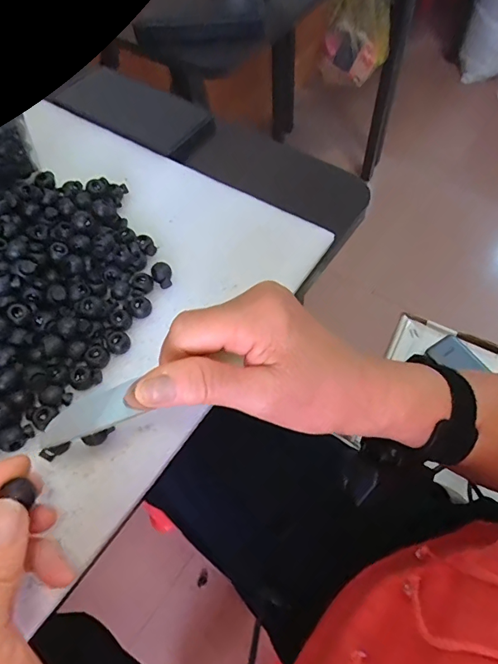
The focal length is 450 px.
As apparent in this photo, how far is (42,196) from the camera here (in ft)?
1.109

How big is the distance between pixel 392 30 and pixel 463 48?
0.728 metres

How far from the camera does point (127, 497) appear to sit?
0.268 m

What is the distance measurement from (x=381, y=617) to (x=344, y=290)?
1087 mm

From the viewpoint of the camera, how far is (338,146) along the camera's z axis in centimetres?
143.2

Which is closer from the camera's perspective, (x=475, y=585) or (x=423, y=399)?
(x=475, y=585)

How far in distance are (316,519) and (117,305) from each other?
0.872ft

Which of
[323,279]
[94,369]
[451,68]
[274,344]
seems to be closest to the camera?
[274,344]

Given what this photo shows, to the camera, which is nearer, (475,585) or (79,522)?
(475,585)

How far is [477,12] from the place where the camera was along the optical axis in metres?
1.350

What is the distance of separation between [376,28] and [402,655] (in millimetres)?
1152

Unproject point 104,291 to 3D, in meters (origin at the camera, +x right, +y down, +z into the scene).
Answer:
(-0.104, -0.030, 0.325)

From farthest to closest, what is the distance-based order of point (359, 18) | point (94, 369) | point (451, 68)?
point (451, 68)
point (359, 18)
point (94, 369)

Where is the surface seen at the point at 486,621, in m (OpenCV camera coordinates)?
(0.105, 0.128, 0.200)

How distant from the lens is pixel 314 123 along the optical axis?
1462 millimetres

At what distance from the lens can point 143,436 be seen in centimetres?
28.4

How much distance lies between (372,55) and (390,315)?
0.663 metres

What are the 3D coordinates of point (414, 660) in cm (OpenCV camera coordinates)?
(7.8, 15.4, 21.5)

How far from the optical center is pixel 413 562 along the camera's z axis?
0.299 m

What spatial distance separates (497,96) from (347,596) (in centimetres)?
174.4

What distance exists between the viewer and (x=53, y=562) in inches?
9.04

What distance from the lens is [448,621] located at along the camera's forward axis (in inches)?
8.54

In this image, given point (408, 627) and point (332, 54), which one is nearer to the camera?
point (408, 627)
